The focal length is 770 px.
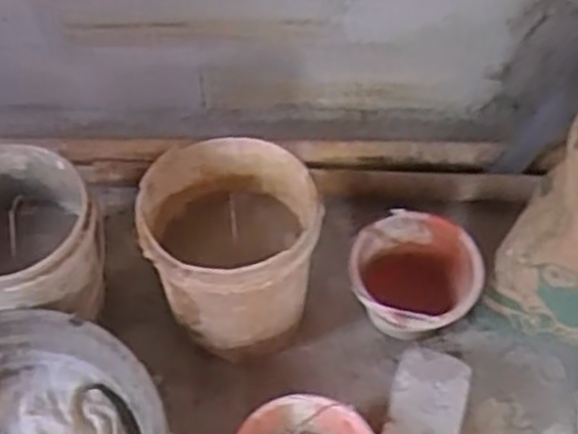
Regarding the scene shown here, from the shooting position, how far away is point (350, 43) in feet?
4.646

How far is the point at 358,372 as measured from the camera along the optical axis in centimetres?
141.0

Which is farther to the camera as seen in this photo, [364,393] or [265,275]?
[364,393]

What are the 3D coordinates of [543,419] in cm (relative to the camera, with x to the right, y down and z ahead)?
(42.6, 34.3, 133.4)

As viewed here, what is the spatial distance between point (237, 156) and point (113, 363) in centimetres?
39.6

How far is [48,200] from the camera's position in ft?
4.496

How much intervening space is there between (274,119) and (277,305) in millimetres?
479

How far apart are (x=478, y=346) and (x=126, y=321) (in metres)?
0.677

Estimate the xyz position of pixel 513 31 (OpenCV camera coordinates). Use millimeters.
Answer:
(389, -322, 1394)

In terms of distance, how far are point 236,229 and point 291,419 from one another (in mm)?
339

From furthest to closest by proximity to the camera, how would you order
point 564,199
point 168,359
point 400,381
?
1. point 168,359
2. point 400,381
3. point 564,199

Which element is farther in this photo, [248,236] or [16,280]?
[248,236]

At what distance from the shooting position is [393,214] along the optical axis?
1370 mm

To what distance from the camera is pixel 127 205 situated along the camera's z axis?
5.266 ft

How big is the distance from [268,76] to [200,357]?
549mm

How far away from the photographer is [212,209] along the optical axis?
4.439ft

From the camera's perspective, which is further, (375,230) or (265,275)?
(375,230)

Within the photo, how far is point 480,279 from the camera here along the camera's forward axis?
51.82 inches

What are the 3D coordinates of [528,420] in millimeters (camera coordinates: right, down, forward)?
(401, 344, 1332)

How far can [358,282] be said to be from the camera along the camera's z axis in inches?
51.77

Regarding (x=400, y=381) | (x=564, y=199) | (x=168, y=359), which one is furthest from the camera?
(x=168, y=359)

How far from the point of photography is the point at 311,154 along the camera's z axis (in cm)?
151.8

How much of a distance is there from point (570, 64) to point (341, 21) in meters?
0.429
